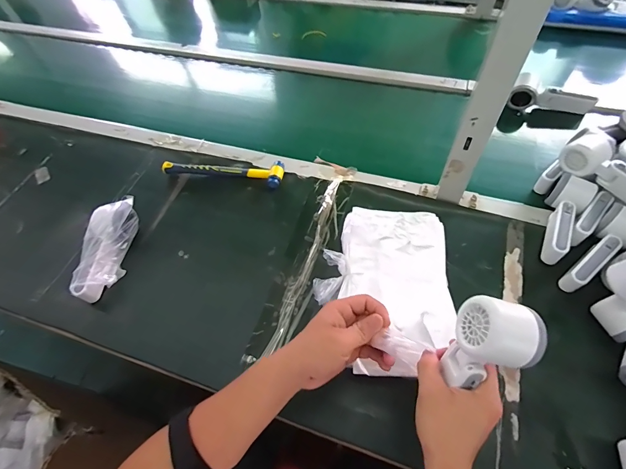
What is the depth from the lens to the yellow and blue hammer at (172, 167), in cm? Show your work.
Edges: (164, 172), (284, 171)
True size parallel to the image plane ≈ 24.0 cm
Size in the image = √((284 - 164)² + (172 - 171)²) = 120 px
Focal length ≈ 340 px
Distance = focal length · true size / size in the image = 340 · 24.0 / 120 = 68.0 cm
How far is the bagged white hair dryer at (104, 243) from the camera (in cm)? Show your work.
Edges: (126, 196), (93, 303)
True size parallel to the image plane ≈ 18.9 cm
Size in the image = √((126 - 93)² + (303 - 196)²) = 112 px
Distance = focal length · true size / size in the image = 340 · 18.9 / 112 = 57.4 cm
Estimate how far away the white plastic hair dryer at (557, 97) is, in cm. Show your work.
Edges: (515, 81), (591, 109)
True size parallel to the image plane ≈ 17.1 cm
Size in the image = √((591 - 515)² + (109 - 81)²) = 81 px
Distance = focal length · true size / size in the image = 340 · 17.1 / 81 = 71.8 cm
